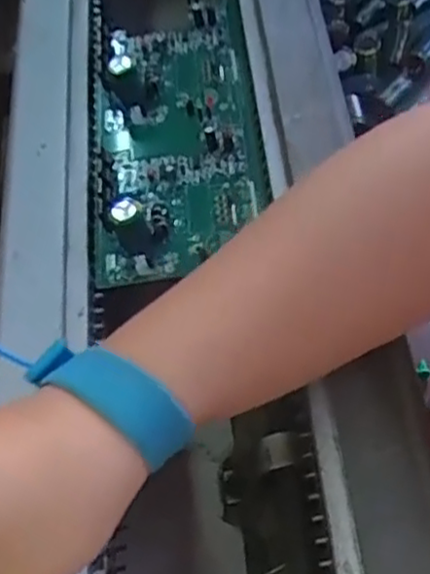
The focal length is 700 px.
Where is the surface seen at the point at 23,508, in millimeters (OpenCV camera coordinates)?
(-54, 63, 193)

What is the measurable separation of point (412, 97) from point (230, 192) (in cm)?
16.3

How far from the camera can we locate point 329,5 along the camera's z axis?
496 millimetres

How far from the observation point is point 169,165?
1.301ft

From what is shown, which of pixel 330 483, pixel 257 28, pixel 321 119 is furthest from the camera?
pixel 257 28

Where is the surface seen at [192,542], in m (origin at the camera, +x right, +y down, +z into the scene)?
(-0.013, 0.145, 0.386)

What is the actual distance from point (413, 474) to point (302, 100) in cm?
22.1

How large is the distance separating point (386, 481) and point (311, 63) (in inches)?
9.89

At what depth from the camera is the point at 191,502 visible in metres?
0.40

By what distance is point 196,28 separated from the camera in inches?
18.36

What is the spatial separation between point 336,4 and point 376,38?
0.04 meters

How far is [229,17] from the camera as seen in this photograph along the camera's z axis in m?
0.47

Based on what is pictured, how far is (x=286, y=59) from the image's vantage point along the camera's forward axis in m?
0.42

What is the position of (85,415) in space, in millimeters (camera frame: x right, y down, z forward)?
(-39, 39, 209)

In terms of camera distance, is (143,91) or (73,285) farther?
(143,91)

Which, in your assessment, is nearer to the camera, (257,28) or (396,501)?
(396,501)

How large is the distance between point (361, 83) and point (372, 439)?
10.34 inches

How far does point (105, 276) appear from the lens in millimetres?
368

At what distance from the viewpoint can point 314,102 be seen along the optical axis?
1.309 feet

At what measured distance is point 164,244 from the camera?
37.3 cm

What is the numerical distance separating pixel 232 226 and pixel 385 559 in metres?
0.18

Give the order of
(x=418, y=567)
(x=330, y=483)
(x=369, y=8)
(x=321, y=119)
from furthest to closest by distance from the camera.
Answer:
(x=369, y=8) → (x=321, y=119) → (x=330, y=483) → (x=418, y=567)

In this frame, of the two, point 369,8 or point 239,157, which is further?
point 369,8
